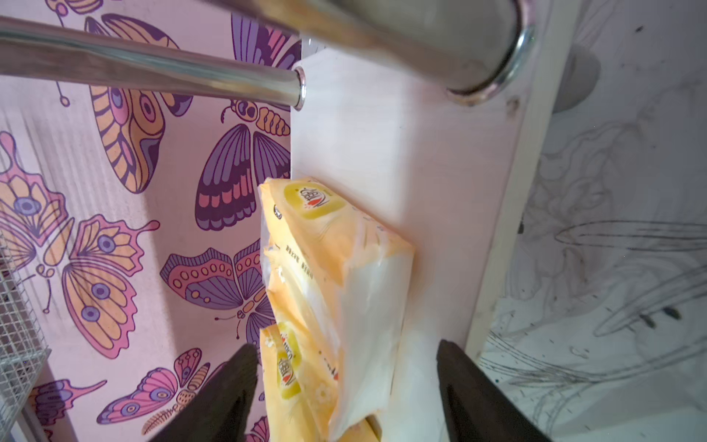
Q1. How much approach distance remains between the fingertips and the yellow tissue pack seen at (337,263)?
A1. roughly 0.7in

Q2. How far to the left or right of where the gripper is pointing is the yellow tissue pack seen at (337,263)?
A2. left: 0.2in

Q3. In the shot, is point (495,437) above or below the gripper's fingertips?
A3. below

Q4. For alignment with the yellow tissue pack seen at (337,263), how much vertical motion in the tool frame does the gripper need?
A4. up: 1.1in

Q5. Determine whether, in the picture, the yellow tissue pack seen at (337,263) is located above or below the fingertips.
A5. above

